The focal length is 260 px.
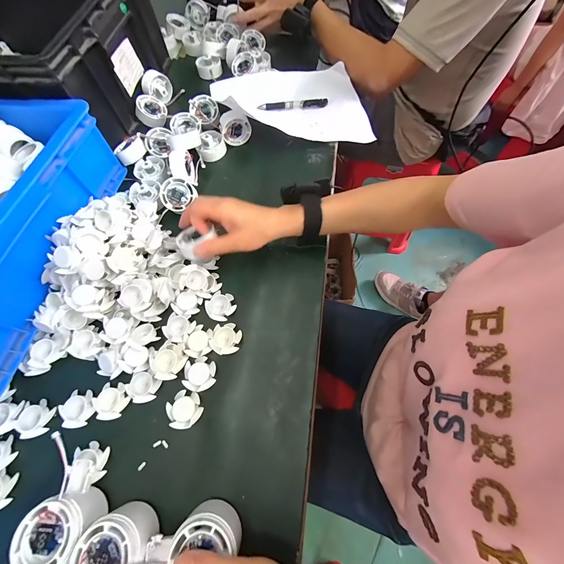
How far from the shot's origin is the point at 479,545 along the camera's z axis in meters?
0.160

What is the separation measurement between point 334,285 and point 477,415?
0.934 m

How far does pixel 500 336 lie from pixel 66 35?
24.65 inches

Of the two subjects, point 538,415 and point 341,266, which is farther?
point 341,266

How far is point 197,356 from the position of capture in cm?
34.2

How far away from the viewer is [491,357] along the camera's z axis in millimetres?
186

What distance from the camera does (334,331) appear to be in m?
0.568

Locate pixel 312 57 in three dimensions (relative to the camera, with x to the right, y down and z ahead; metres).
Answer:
(0.067, -0.497, 0.584)

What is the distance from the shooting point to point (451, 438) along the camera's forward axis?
0.195m

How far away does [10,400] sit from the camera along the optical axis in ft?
1.082

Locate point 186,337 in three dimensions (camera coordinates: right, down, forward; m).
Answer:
(-0.127, 0.073, 0.348)

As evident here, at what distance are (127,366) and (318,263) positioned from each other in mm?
290

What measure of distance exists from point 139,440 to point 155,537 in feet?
0.319

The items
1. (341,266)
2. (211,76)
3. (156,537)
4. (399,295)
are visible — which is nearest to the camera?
(156,537)

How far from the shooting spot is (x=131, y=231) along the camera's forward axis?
39.6 centimetres

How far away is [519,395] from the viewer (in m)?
0.165

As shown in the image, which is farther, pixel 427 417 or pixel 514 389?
pixel 427 417

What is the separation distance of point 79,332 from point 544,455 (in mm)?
454

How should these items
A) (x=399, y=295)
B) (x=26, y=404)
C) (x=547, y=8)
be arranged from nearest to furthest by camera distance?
1. (x=26, y=404)
2. (x=399, y=295)
3. (x=547, y=8)

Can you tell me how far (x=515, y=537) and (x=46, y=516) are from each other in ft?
1.215

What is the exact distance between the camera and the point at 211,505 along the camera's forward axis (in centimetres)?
27.1

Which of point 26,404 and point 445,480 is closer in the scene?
point 445,480

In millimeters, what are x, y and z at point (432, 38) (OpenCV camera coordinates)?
(271, -438, 475)
